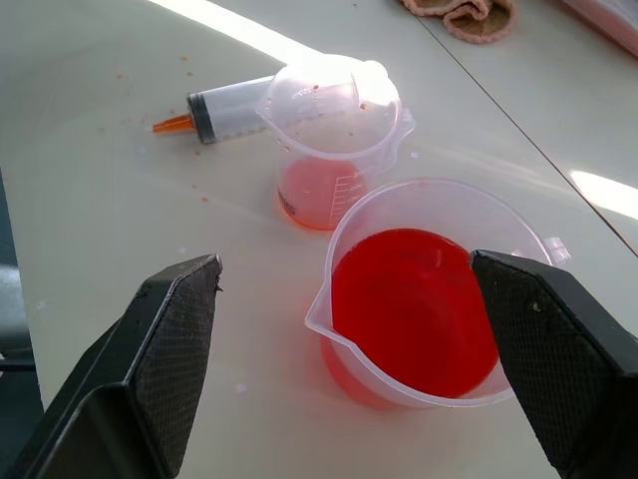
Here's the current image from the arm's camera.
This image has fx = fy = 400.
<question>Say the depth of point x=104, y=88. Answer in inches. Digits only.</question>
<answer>13.0</answer>
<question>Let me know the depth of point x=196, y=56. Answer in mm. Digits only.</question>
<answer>354</answer>
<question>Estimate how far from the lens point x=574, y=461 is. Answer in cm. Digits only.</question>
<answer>6.5</answer>
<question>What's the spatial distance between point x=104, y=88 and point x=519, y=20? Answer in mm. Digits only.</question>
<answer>421</answer>
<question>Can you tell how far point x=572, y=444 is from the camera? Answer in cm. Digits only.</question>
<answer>6.5</answer>
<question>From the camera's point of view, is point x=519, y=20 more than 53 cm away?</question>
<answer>no</answer>
